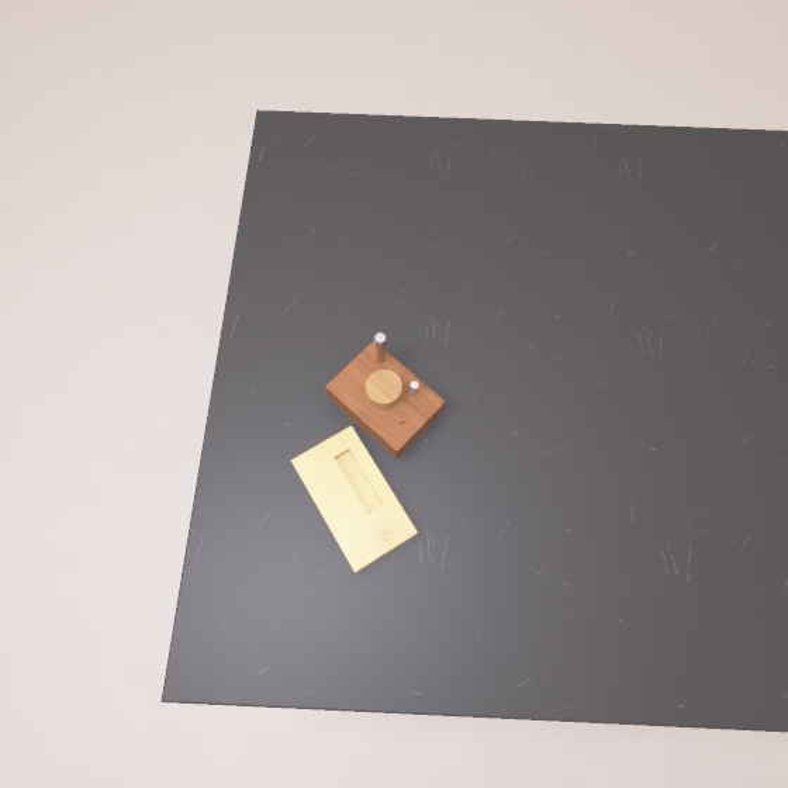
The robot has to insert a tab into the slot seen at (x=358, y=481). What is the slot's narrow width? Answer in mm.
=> 19
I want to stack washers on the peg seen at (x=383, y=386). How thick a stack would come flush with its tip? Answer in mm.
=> 22
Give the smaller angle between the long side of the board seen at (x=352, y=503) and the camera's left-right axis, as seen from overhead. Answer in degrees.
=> 58
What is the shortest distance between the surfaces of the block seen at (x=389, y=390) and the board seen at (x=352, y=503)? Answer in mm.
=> 7
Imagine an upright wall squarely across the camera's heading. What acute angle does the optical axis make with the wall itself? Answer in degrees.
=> 20
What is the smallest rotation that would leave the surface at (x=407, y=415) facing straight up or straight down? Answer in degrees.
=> 2
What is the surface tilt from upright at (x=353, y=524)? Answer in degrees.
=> 90
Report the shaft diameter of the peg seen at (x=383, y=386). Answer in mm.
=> 37
